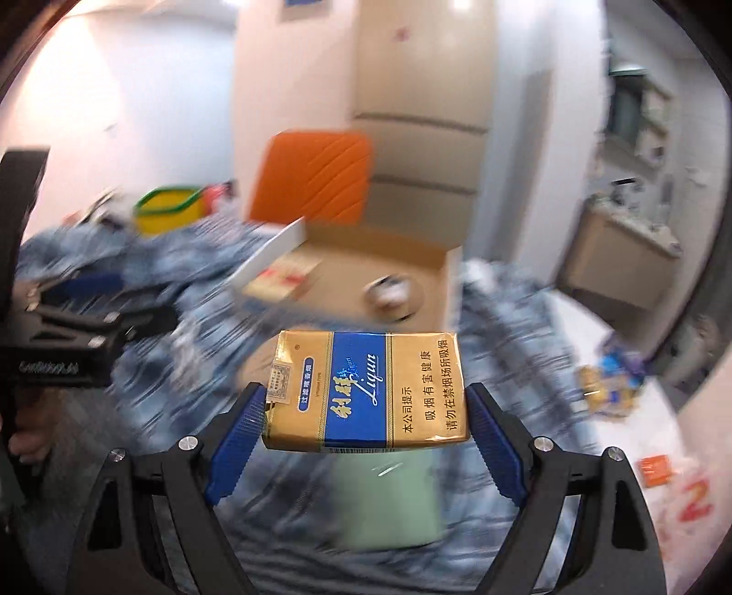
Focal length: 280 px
Prompt: camera to point <177, 385> distance pls
Response: 20 cm.

Prompt: Is it more than 10 cm from the camera to point <602, 383>?
Response: Yes.

Prompt: For point <359, 230> and point <471, 377>, which is farther from the camera?
Response: Point <359, 230>.

Prompt: Give the depth of point <281, 73> relative to the camera.
Response: 114 cm.

Prompt: Less than 200 cm between the lens and point <313, 71>?
Response: Yes.

